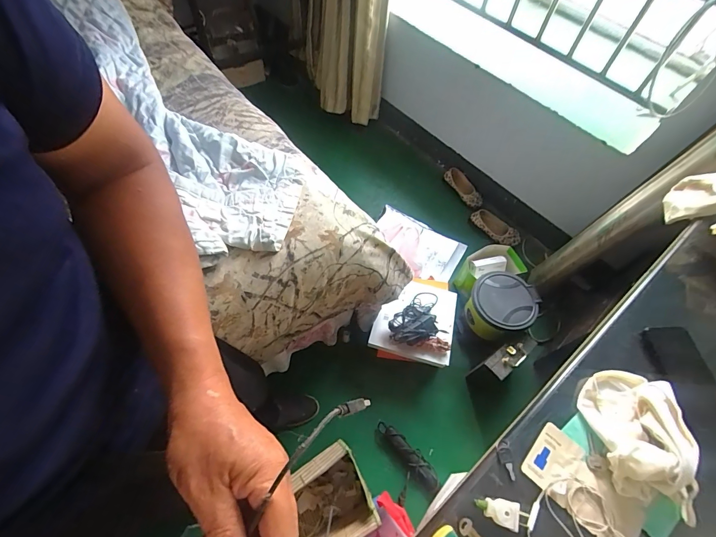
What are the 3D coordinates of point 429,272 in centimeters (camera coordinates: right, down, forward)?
(32.4, 1.6, 159.5)

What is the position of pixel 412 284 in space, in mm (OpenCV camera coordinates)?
(200, 57, 1289)

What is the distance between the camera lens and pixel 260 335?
33.17 inches

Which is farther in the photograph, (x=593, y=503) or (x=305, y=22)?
(x=305, y=22)

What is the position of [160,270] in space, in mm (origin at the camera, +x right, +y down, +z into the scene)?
(-168, 1, 298)

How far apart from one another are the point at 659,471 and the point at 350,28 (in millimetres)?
1948

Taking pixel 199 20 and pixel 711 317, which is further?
pixel 199 20

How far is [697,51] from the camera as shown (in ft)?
3.325

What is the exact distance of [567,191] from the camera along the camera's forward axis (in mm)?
1519

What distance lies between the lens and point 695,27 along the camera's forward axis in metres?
0.967

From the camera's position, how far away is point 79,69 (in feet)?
0.785

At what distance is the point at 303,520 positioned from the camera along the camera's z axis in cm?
107.4

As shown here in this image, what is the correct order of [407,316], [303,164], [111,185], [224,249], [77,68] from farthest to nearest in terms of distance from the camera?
[407,316], [303,164], [224,249], [111,185], [77,68]

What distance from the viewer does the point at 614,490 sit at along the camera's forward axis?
0.483m

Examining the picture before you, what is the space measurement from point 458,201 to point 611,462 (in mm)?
1460

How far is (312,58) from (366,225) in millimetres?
1703

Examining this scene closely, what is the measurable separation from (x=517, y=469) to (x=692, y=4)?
5.020ft

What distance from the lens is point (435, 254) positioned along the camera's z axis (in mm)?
1640

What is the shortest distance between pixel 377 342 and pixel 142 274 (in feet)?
3.368

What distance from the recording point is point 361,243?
0.902 metres

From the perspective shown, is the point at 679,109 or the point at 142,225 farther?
the point at 679,109

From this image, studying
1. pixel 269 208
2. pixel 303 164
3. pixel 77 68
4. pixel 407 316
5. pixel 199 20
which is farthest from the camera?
pixel 199 20

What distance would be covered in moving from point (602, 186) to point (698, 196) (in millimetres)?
618
